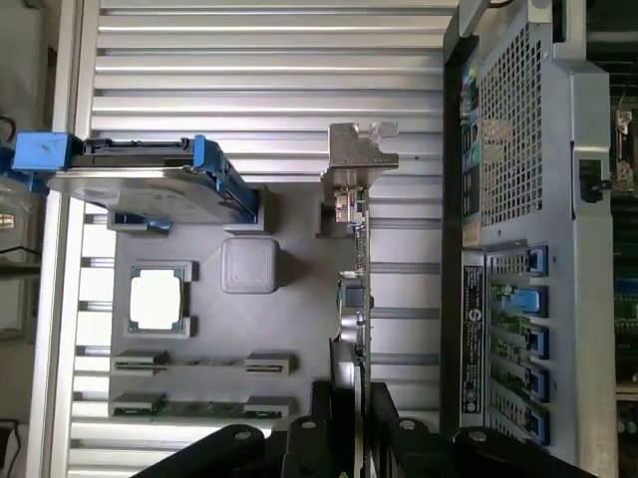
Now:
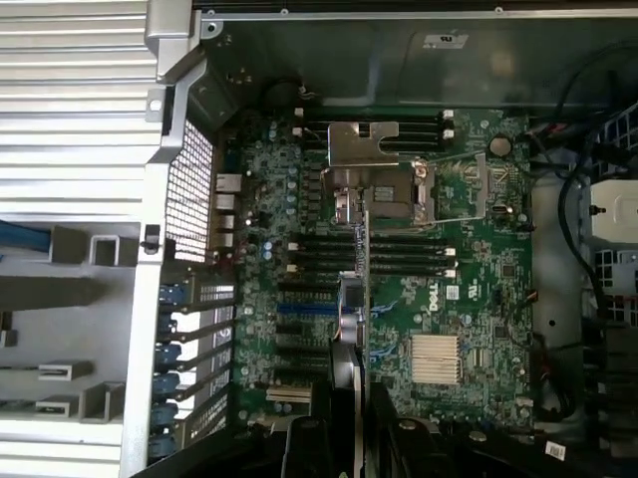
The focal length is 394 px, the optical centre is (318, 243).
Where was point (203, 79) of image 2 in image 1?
out of view
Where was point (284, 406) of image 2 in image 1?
hidden
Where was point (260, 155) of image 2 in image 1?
hidden
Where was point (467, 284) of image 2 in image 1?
out of view
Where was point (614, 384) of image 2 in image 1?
out of view
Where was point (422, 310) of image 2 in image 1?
out of view
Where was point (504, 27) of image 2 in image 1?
out of view
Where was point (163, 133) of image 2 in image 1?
[555, 40]
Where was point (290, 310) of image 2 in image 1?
hidden
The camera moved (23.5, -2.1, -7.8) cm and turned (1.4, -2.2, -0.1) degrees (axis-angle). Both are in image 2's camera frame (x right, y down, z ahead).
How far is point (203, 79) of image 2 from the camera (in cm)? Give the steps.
Same point in image 1: out of view, so can't triangulate
Depth by eye ≈ 28.0 cm
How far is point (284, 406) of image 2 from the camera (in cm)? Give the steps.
Same point in image 1: hidden, so can't triangulate
Depth by eye ≈ 37.2 cm
